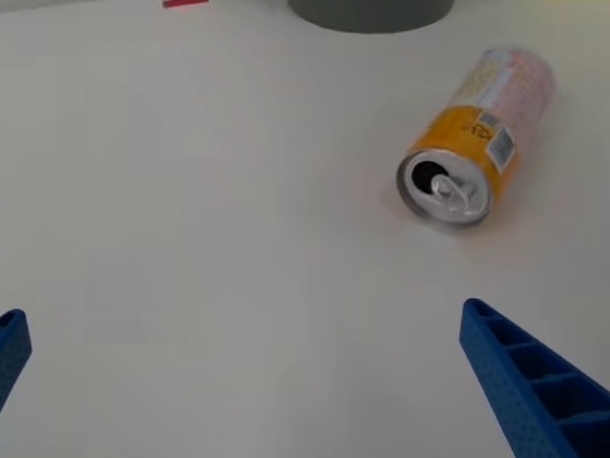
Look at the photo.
**Question:** Does the can measure less than 30 millimetres from side to side?
**Answer:** nope

**Question:** What's the depth to the can?
**Answer:** about 287 millimetres

